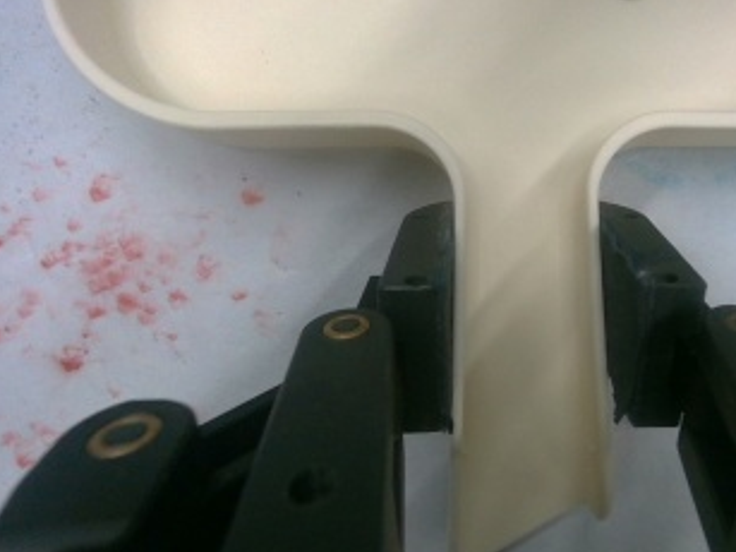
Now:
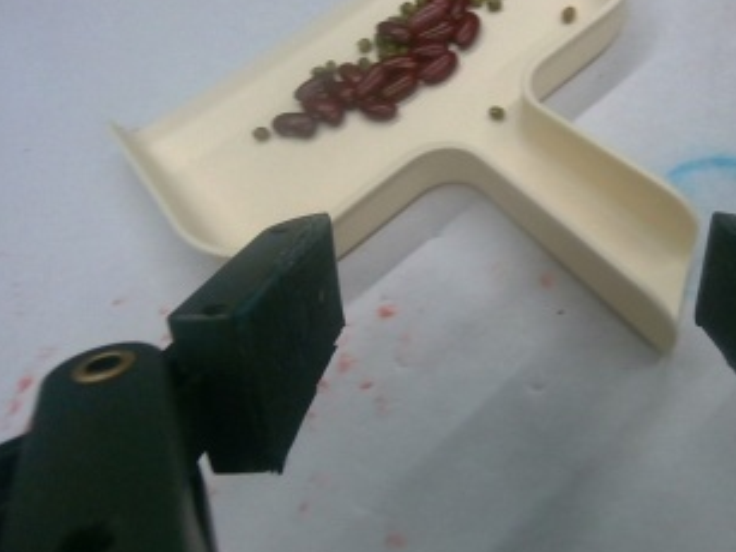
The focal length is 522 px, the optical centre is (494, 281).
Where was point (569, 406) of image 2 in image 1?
[493, 311]
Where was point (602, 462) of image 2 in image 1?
[531, 371]
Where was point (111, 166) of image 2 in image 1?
out of view
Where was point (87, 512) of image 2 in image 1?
on the gripper
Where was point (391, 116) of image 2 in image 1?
out of view
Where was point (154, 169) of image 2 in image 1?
out of view
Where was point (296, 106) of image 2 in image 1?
out of view
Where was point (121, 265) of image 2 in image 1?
out of view
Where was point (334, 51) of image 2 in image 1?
out of view
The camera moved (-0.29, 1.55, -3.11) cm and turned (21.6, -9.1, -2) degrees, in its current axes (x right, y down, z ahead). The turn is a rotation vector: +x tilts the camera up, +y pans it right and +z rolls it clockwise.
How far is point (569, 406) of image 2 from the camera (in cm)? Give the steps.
In image 1: (493, 311)
Lens distortion: small
Corrected for the turn = (493, 311) rotated by (-21.6, 9.1, 2) degrees = (577, 527)
Parallax in y = 527 − 406 = 121 px
Pixels from centre = 527 − 281 = 246 px
Depth = (focal length × move down − pixels from centre × move ahead) / parallax = (522 × 1.55 − 246 × (-3.11)) / 121 = (809.1 − (-765.06)) / 121 = 1574.16 / 121 = 13.0 cm
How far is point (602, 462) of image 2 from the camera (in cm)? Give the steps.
In image 1: (531, 371)
Lens distortion: small
Corrected for the turn = (531, 371) rotated by (-21.6, 9.1, 2) degrees = (622, 609)
Parallax in y = 609 − 462 = 147 px
Pixels from centre = 609 − 281 = 328 px
Depth = (focal length × move down − pixels from centre × move ahead) / parallax = (522 × 1.55 − 328 × (-3.11)) / 147 = (809.1 − (-1020.08)) / 147 = 1829.18 / 147 = 12.4 cm
